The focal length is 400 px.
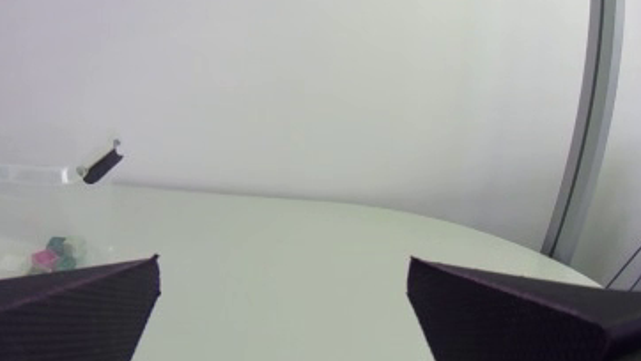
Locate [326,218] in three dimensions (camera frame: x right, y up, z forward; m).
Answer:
(0.012, -0.070, 0.738)

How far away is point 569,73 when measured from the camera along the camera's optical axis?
2.625ft

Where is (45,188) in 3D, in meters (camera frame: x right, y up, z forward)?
(-0.269, -0.010, 0.330)

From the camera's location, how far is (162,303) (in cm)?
43.8

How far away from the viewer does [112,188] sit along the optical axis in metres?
0.747

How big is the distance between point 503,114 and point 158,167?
749 millimetres

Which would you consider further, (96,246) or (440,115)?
(440,115)

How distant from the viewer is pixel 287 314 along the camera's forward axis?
46.1cm

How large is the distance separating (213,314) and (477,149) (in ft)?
2.145

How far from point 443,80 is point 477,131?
0.139 meters

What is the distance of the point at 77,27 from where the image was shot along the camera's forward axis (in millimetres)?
667

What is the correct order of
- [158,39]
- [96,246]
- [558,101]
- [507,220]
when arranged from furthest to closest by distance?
[507,220] > [558,101] > [158,39] > [96,246]

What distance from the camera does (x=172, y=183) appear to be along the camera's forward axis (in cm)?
79.8

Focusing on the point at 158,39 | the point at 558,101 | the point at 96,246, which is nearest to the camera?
the point at 96,246

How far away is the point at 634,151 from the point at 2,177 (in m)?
1.385

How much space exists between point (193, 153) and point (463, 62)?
581 millimetres

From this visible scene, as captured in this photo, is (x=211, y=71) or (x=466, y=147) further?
(x=466, y=147)

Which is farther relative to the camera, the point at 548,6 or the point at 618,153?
the point at 618,153

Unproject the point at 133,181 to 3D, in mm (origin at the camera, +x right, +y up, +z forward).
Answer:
(-393, -4, 787)

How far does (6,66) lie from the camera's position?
668 mm

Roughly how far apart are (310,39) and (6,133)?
1.829 feet

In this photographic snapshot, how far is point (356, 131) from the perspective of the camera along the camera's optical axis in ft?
2.626

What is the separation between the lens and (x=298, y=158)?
0.807m
